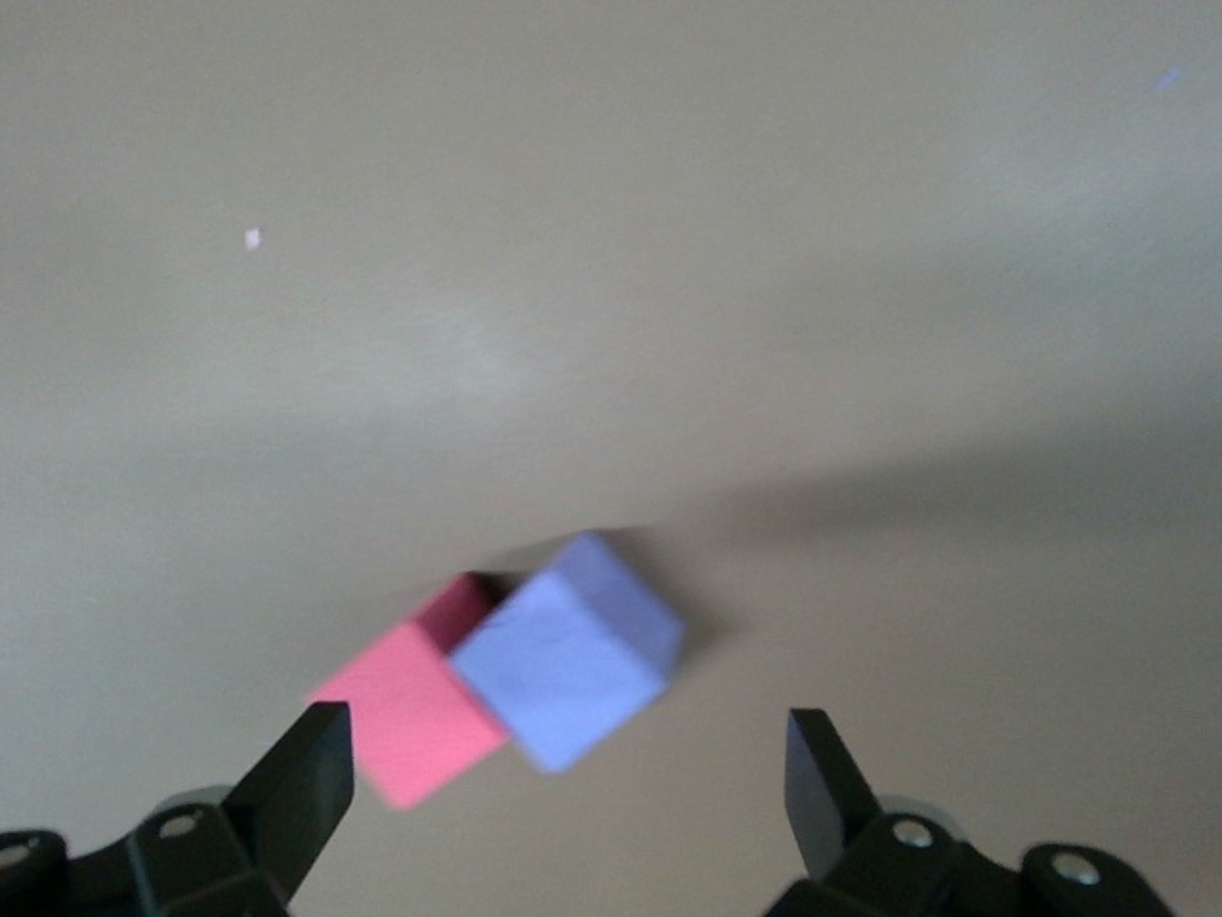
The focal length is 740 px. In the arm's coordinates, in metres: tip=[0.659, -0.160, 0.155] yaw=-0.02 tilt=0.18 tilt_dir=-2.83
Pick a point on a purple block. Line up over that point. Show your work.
Purple block: at (579, 648)
Where the gripper would land: (655, 556)
Gap right in the picture ≈ -0.022 m
Gap up in the picture ≈ -0.019 m
Picture right, in the arm's axes = (cos(yaw), sin(yaw)) = (cos(-0.02), sin(-0.02)) = (1.000, -0.020)
Picture up, in the arm's axes = (-sin(yaw), cos(yaw)) = (0.020, 1.000)
Move = gap right * picture right + gap up * picture up = -0.022 * (1.000, -0.020) + (-0.019) * (0.020, 1.000) = (-0.022, -0.019) m
Target = tip + move = (0.659, -0.160) + (-0.022, -0.019) = (0.637, -0.179) m
Distance to move = sqrt((-0.022)^2 + (-0.019)^2) = 0.029 m
Lined up to begin with (within 0.02 m)? 0.029 >= 0.02, so no
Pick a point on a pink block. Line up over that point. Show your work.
Pink block: at (422, 730)
Where the gripper would land: (655, 556)
Gap right in the picture ≈ -0.086 m
Gap up in the picture ≈ -0.057 m
Picture right, in the arm's axes = (cos(yaw), sin(yaw)) = (cos(-0.02), sin(-0.02)) = (1.000, -0.020)
Picture up, in the arm's axes = (-sin(yaw), cos(yaw)) = (0.020, 1.000)
Move = gap right * picture right + gap up * picture up = -0.086 * (1.000, -0.020) + (-0.057) * (0.020, 1.000) = (-0.087, -0.055) m
Target = tip + move = (0.659, -0.160) + (-0.087, -0.055) = (0.572, -0.215) m
Distance to move = sqrt((-0.087)^2 + (-0.055)^2) = 0.103 m
Lined up to begin with (within 0.02 m)? 0.103 >= 0.02, so no
